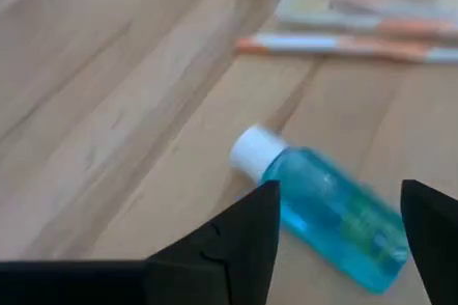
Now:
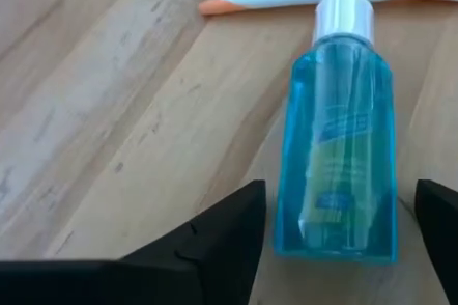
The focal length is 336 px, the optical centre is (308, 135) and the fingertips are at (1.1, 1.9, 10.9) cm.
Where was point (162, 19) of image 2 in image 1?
[205, 48]
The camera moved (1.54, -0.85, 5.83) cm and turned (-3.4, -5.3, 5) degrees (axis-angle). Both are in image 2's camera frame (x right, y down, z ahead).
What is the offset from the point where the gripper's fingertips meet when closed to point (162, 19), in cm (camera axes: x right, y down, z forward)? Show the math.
Same point in image 1: (205, 48)
Lens distortion: small
Without the rotation = (205, 48) rotated by (3.4, 5.3, -5) degrees = (229, 37)
Parallax in x = 229 - 162 = 67 px
Pixels from centre = 229 - 308 = -79 px
Depth = (focal length * move right - pixels from centre * move ahead) / parallax = (336 * 1.54 - (-79) * 5.83) / 67 = (517.44 - (-460.57)) / 67 = 978.01 / 67 = 14.6 cm
Right of the camera = (x - centre x) * depth / focal length = (162 - 308) * 14.6 / 336 = -6.3 cm
Down from the camera = (y - centre y) * depth / focal length = (19 - 135) * 14.6 / 336 = -5.0 cm
Offset = (right, down, depth) - fingertips = (-6.3, -5.0, 14.6) - (1.1, 1.9, 10.9) = (-7.4, -6.9, 3.7) cm
Is that point where the fingertips would close? no
